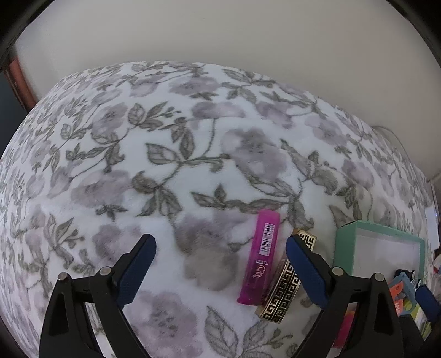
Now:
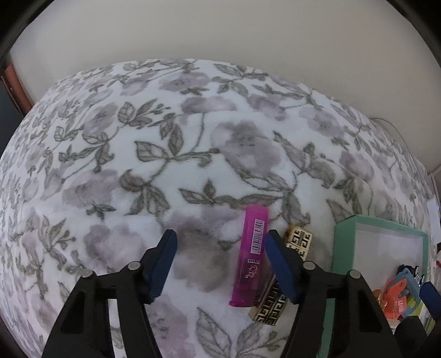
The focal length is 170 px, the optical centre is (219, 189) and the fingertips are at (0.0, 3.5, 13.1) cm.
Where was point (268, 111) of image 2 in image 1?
[275, 118]
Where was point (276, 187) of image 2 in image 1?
[282, 193]
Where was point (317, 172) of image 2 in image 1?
[320, 179]
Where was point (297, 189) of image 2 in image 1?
[302, 195]
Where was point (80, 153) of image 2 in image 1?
[89, 152]
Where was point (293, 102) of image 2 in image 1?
[299, 110]
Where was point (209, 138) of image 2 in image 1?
[220, 143]
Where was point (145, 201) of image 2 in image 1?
[157, 203]
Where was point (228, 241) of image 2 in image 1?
[237, 243]
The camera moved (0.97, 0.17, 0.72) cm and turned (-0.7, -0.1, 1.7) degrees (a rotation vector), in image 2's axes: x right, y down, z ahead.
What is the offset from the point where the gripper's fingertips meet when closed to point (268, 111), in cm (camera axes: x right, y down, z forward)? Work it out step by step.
Same point in image 1: (275, 118)
Lens distortion: too large to triangulate
Estimated depth ≈ 19.4 cm
Right of the camera ≈ 6.2 cm
Down from the camera ≈ -9.9 cm
Offset = (right, down, depth) − fingertips = (6.2, -9.9, 19.4) − (0.0, 3.5, 13.1) = (6.2, -13.4, 6.3) cm
Between the fingers? no
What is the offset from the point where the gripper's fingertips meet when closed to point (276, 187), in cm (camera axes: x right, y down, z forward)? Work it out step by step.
Same point in image 1: (282, 193)
Lens distortion: small
Without the rotation = (282, 193) rotated by (0.7, 0.1, -1.7) degrees = (282, 189)
Disparity in x = 282 − 276 = 6 px, too small to triangulate
Estimated depth ≈ 15.1 cm
Right of the camera ≈ 5.2 cm
Down from the camera ≈ -0.1 cm
Offset = (right, down, depth) − fingertips = (5.2, -0.1, 15.1) − (0.0, 3.5, 13.1) = (5.2, -3.6, 2.0) cm
Between the fingers? no
